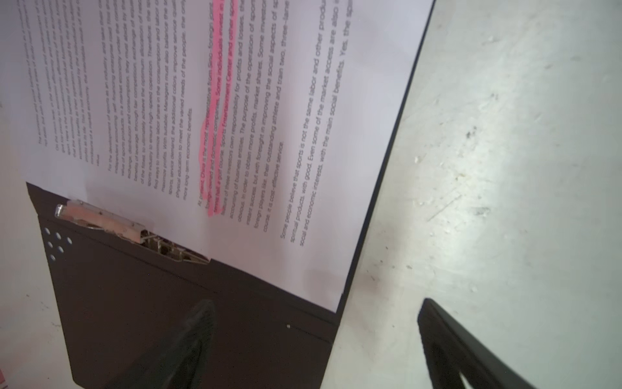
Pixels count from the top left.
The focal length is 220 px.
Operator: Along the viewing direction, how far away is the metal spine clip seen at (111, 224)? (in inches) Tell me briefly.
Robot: In camera coordinates, the metal spine clip seen at (111, 224) has a depth of 7.2 in.
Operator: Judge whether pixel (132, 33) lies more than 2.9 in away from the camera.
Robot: Yes.
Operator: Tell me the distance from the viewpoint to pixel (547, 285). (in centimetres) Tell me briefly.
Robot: Looking through the camera, pixel (547, 285) is about 11.2 cm away.
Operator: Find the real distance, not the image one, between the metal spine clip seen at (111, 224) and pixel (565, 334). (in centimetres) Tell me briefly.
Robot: The distance separating the metal spine clip seen at (111, 224) and pixel (565, 334) is roughly 31.4 cm.
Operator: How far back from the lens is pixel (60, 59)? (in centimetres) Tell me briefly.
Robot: Relative to the camera, pixel (60, 59) sits at a depth of 15.7 cm.
